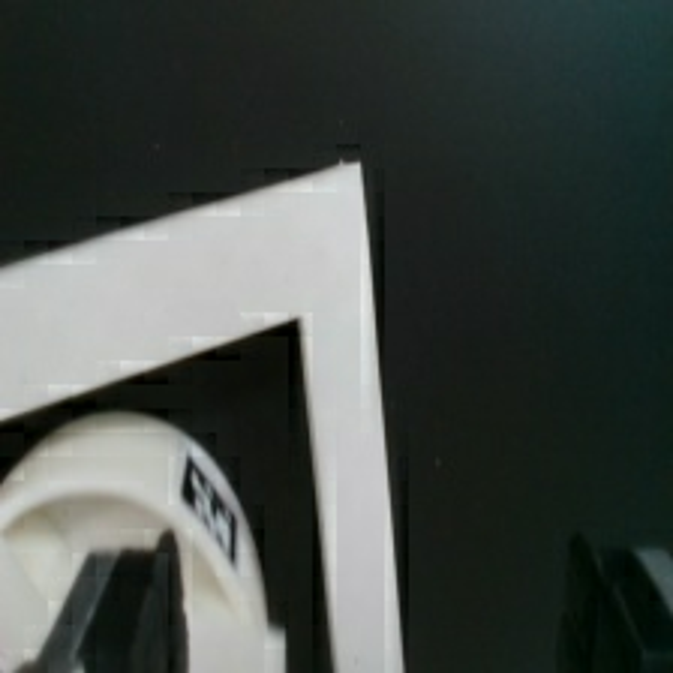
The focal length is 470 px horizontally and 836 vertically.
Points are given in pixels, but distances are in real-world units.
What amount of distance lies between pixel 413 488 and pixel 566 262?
75mm

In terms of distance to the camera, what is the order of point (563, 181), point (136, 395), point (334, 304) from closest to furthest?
point (334, 304)
point (136, 395)
point (563, 181)

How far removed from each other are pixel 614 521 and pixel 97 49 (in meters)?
0.214

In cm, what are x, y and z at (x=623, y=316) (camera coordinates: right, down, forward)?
(11.0, -0.3, 18.7)

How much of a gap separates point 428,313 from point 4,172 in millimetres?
138

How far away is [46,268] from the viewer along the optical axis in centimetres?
11.9

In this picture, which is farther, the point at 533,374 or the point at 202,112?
the point at 533,374

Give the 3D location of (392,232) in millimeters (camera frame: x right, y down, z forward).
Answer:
(18, -19, 166)

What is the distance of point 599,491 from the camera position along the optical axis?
0.633 ft

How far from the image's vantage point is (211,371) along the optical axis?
6.28 inches

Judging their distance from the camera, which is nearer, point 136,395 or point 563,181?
point 136,395

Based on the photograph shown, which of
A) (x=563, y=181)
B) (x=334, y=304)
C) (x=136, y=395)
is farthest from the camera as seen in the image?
(x=563, y=181)

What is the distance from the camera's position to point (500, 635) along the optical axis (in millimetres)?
192

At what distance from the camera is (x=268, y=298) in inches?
5.13

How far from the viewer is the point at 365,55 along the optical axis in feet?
0.518

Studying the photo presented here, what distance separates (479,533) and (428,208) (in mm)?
74

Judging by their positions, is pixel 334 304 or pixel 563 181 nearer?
pixel 334 304

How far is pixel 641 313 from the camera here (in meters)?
0.188

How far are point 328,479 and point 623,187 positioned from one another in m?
0.130

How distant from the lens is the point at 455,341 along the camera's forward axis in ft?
0.573

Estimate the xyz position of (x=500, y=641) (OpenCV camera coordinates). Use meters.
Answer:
(0.064, 0.070, 0.192)

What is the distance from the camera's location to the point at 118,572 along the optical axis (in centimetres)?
7.4
